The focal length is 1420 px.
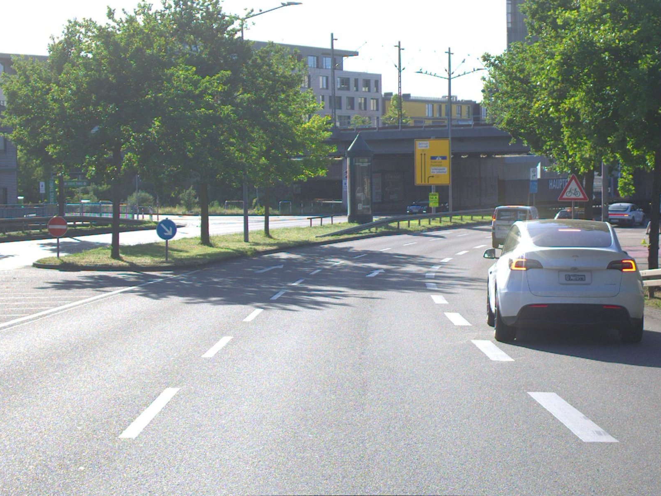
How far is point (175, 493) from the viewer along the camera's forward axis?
321 inches

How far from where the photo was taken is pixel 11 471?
873cm

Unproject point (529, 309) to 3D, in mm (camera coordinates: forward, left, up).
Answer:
(17314, -2434, -751)

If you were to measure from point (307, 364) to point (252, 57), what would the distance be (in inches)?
1444

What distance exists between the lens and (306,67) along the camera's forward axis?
55475mm

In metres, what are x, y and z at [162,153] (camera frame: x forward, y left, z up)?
(40.87, 4.82, 2.71)

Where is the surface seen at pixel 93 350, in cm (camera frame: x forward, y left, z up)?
(1699, 284, -122)

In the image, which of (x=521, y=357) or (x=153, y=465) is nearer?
(x=153, y=465)

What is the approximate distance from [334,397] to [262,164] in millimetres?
49825

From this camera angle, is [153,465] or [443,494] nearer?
[443,494]

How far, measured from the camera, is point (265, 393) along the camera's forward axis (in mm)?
13065

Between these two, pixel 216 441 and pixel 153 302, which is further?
pixel 153 302

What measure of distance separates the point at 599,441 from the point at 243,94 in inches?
1615

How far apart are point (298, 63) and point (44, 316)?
112 ft

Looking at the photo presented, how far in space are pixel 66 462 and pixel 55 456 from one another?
260mm

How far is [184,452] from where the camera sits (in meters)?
9.61

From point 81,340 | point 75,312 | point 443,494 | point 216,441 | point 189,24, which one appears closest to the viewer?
point 443,494

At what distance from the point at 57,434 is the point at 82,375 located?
13.1 feet

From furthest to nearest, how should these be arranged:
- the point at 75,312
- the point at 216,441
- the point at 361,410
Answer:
the point at 75,312
the point at 361,410
the point at 216,441

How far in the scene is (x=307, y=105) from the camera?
57.0 metres

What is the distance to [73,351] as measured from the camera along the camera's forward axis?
16851mm

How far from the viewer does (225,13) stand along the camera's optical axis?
52903mm

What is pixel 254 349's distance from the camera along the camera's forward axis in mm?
17432
